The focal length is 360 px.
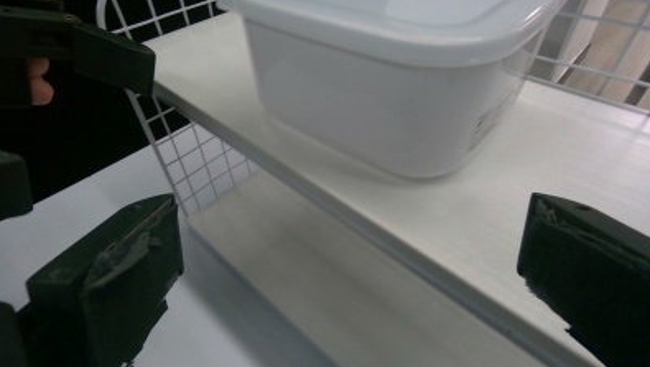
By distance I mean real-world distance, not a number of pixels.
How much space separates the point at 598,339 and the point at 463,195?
0.274 feet

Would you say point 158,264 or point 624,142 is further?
point 624,142

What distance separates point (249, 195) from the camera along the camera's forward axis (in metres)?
0.415

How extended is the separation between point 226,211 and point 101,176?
19.7 cm

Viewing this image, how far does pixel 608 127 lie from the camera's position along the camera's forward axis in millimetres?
180

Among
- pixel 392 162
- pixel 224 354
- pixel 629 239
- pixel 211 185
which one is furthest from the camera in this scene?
pixel 211 185

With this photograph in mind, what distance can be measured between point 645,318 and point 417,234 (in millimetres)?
77

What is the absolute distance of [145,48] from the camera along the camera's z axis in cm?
17.6

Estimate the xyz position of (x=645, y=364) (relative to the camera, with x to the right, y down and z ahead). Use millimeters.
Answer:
(56, 32, 63)

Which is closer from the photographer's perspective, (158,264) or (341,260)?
(158,264)

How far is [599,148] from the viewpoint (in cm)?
17.0

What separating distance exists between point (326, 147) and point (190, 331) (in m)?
0.239

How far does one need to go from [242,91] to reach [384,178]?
0.110m

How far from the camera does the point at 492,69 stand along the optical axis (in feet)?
0.396

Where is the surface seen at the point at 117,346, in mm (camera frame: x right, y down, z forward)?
(-37, 29, 63)

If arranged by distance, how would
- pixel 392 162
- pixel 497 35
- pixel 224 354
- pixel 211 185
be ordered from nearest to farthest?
1. pixel 497 35
2. pixel 392 162
3. pixel 224 354
4. pixel 211 185

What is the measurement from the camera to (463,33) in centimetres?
10.9

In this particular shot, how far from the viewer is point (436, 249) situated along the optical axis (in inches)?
5.14

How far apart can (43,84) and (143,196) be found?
0.886 feet

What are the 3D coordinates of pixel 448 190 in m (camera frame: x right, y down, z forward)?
(0.052, 0.003, 0.152)

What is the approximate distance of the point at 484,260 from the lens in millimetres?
127

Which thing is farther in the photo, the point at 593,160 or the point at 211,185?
the point at 211,185

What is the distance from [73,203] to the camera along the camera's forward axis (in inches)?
16.91
